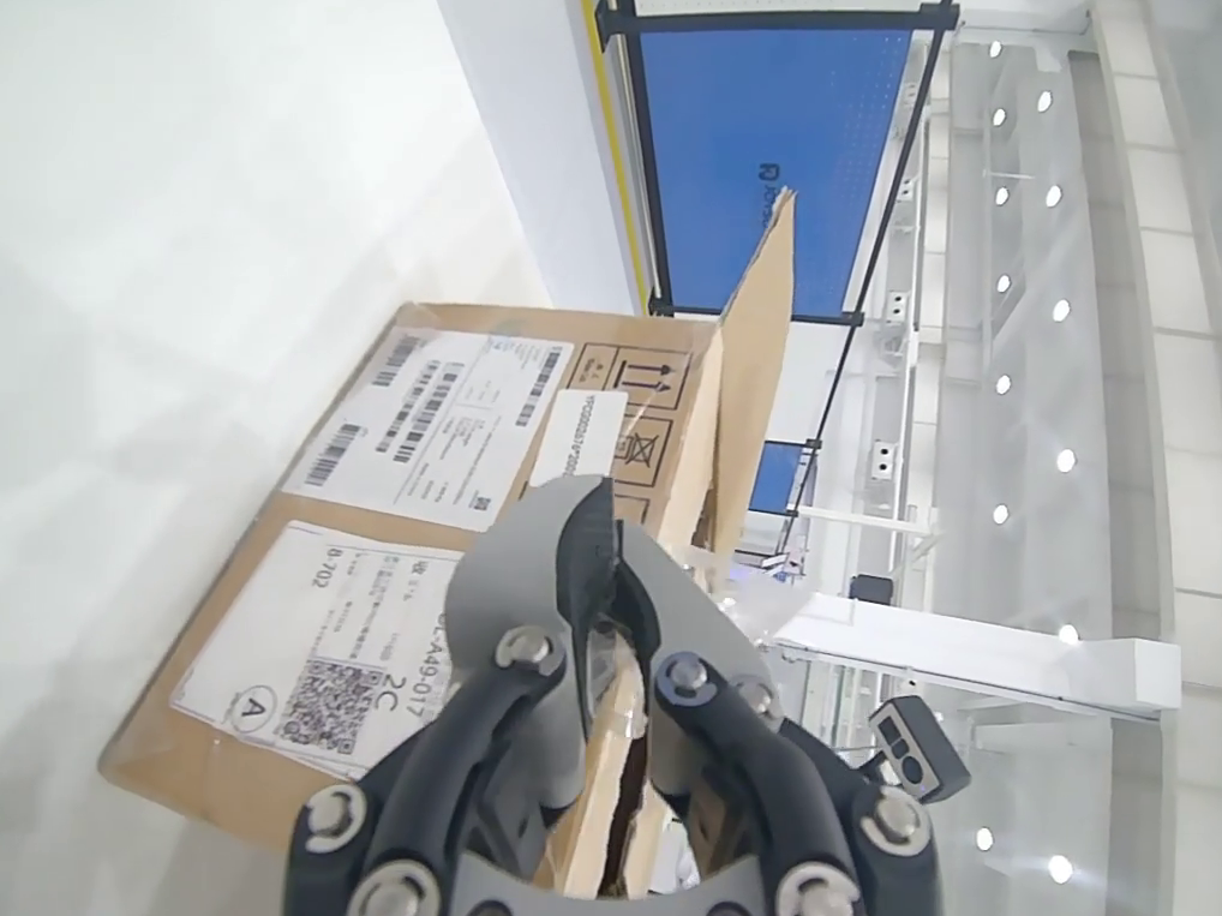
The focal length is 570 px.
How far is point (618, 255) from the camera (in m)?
2.565
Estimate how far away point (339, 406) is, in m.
0.257
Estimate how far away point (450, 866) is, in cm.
6.6
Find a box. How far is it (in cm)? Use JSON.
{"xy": [310, 659], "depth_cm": 19.1}
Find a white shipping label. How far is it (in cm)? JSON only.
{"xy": [432, 435], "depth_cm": 23.5}
